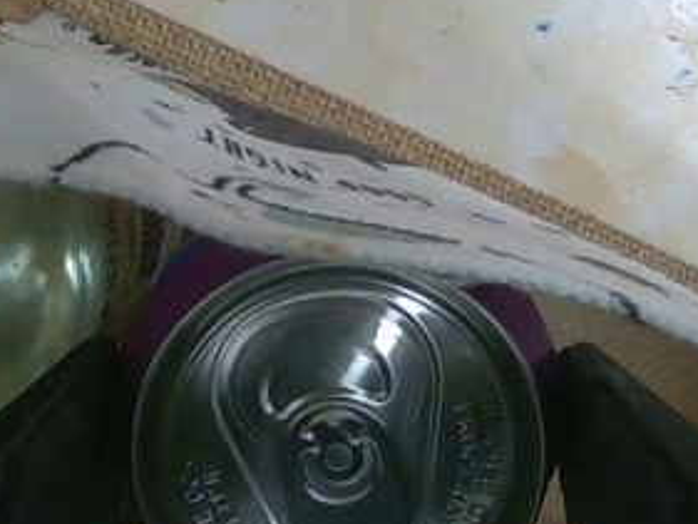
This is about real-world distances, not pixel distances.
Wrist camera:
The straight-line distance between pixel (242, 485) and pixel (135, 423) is 16mm.
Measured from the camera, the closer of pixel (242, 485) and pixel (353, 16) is pixel (242, 485).
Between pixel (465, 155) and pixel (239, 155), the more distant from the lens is pixel (465, 155).
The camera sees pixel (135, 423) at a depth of 128mm.
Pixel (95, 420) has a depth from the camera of 121mm.
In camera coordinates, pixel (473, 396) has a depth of 129mm.
